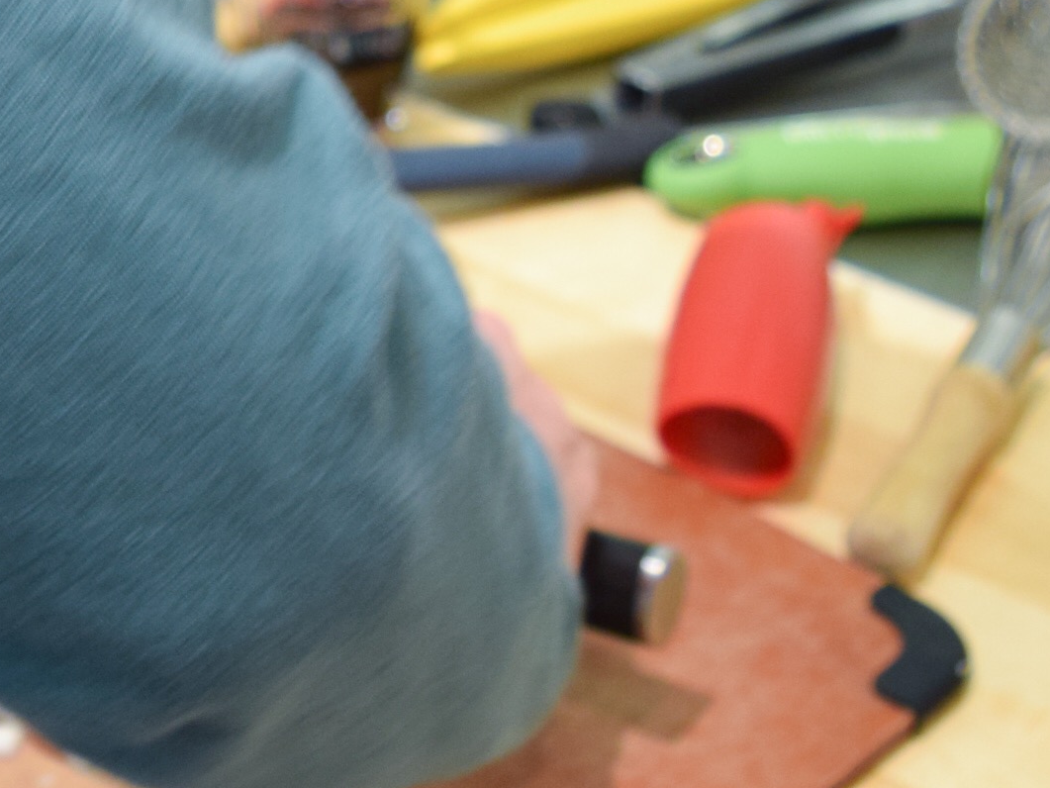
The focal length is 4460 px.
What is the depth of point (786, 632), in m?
1.312
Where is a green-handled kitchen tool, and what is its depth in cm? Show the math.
Location: (835, 169)
Edges: (644, 169), (991, 169)
Size in pixels = 991 - 644 = 347 px
True size ≈ 11.9 cm
Depth = focal length × true size / size in pixels = 4460 × 11.9 / 347 = 153.0 cm
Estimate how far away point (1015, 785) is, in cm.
125.8
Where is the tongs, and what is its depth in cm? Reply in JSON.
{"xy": [733, 71], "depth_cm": 160.3}
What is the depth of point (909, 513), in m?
1.338
